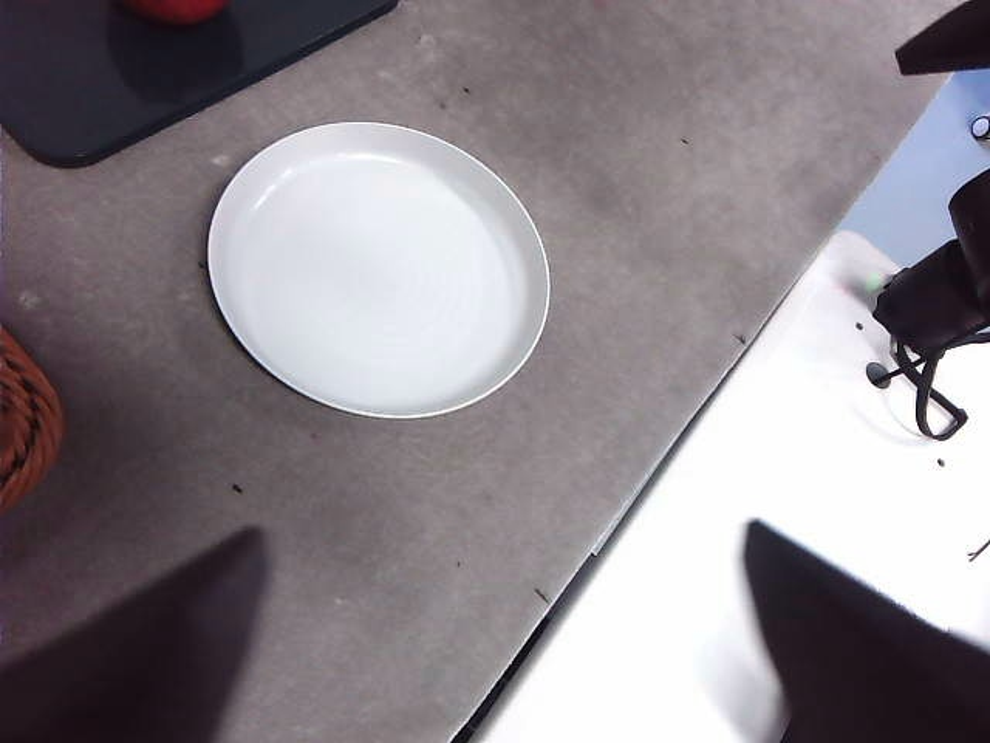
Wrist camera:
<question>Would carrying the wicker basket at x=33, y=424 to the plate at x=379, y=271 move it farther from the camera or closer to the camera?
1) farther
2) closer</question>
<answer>1</answer>
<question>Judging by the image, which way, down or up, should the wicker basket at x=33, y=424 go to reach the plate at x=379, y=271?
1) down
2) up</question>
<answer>2</answer>
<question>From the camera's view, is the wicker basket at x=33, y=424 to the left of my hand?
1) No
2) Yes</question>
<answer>2</answer>
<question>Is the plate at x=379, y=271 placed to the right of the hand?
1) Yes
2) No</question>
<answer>2</answer>
